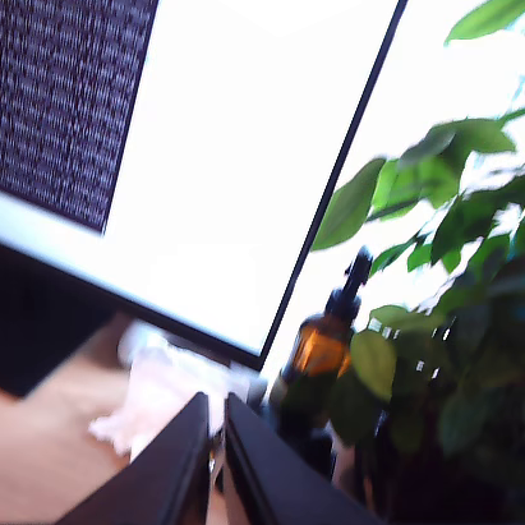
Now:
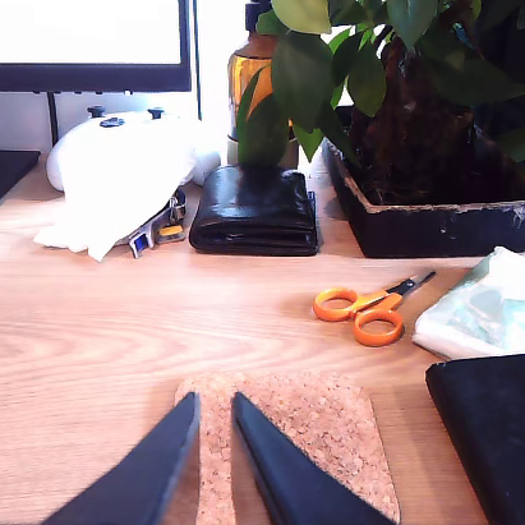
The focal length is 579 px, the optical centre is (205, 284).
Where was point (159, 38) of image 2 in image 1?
[250, 328]
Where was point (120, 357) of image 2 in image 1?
out of view
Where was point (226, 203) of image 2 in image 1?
hidden
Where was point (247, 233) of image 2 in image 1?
hidden
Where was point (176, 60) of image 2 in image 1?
[258, 348]
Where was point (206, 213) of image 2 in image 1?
hidden
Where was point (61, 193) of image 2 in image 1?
[124, 367]
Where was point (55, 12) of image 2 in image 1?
[176, 276]
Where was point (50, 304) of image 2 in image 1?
hidden
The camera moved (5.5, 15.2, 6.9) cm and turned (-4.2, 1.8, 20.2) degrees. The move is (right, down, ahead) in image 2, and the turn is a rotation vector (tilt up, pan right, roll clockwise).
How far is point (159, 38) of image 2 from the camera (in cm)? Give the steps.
Same point in image 1: (250, 328)
Lens distortion: small
Without the rotation = (250, 328) rotated by (4.2, -1.8, -20.2) degrees = (237, 271)
Disparity in y = 271 - 38 = 233 px
Pixels from centre = 271 - 284 = -13 px
Depth = (focal length · move down - pixels from centre · move ahead) / disparity = (579 · 15.2 - (-13) · 6.9) / 233 = (8800.8 - (-89.7)) / 233 = 8890.5 / 233 = 38.2 cm
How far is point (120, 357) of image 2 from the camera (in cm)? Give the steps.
Same point in image 1: out of view, so can't triangulate
Depth by eye ≈ 33.7 cm
